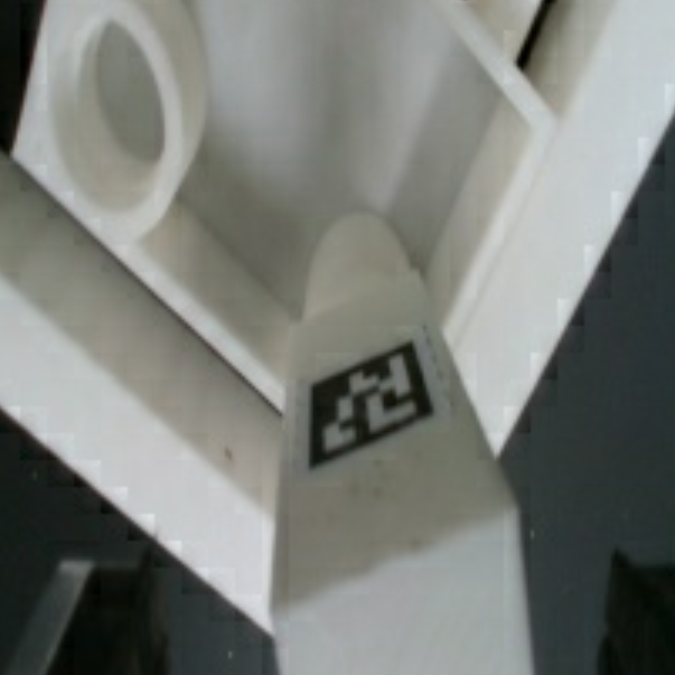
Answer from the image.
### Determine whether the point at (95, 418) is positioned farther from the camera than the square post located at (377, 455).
Yes

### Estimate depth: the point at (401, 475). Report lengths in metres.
Approximately 0.076 metres

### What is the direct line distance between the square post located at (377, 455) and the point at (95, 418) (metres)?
Approximately 0.093 metres

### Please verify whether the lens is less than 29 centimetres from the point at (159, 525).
Yes

